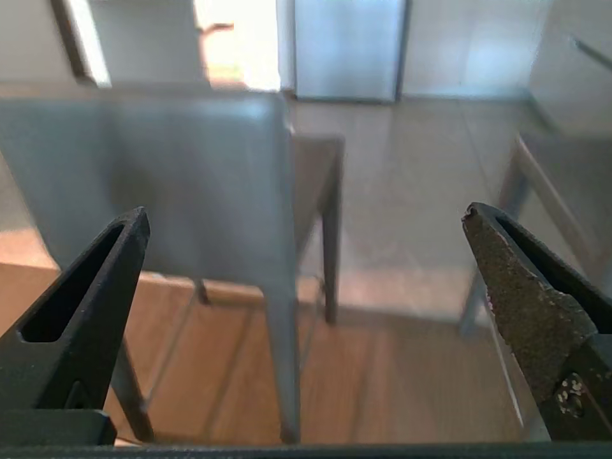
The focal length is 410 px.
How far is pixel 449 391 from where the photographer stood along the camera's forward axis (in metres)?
0.99

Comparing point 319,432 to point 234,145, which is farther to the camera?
point 319,432

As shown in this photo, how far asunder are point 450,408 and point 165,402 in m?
0.67

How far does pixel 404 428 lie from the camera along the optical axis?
91.7 centimetres

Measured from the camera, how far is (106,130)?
1.363 ft

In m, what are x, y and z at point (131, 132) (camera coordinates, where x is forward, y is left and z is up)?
(0.412, 0.180, 0.099)

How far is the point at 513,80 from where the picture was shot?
7.883 feet

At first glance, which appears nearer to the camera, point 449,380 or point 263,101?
point 263,101

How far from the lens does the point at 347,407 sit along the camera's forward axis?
0.96m

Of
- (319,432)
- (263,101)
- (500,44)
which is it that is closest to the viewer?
(263,101)

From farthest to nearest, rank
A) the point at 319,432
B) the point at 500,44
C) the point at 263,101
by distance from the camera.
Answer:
the point at 500,44 > the point at 319,432 > the point at 263,101

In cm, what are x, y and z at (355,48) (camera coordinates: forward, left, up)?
(234.3, -27.8, 102.0)

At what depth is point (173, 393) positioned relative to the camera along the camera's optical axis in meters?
0.98

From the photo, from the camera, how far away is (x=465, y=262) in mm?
1360

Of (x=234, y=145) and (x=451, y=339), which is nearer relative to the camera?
(x=234, y=145)

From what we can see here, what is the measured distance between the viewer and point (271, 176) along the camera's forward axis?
412mm

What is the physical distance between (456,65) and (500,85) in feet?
0.91

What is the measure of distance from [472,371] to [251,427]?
0.55m

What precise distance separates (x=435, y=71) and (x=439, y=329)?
181.2 cm

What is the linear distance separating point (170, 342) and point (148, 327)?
3.70 inches

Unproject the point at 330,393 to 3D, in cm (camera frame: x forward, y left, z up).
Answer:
(98.8, -5.9, -39.4)

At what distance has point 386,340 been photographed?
110.8cm

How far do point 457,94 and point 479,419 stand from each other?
2051mm
